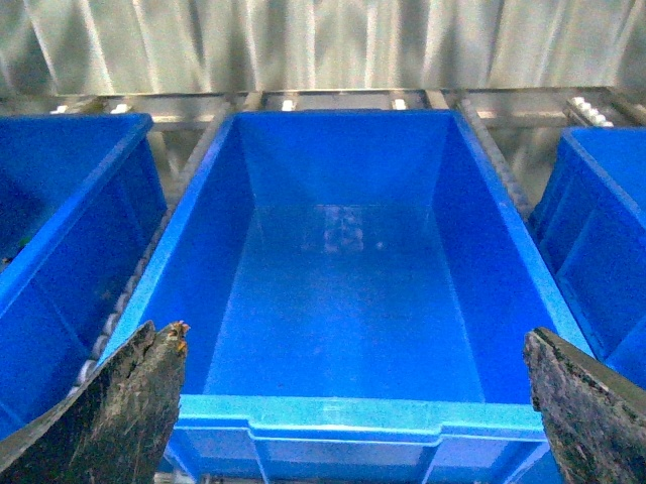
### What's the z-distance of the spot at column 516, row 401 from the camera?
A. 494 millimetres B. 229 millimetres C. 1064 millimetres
B

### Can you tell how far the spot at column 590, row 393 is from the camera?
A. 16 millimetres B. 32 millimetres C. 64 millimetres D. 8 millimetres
C

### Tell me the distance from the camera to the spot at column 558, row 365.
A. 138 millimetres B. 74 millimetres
B

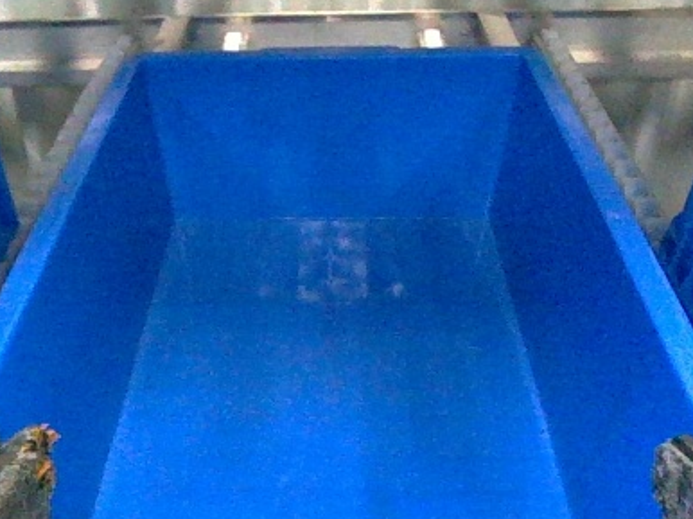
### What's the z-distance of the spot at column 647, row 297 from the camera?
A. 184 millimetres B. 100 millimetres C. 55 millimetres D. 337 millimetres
D

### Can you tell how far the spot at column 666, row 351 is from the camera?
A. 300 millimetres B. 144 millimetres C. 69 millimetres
A

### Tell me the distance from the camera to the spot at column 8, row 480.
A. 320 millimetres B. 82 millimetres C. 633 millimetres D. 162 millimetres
B

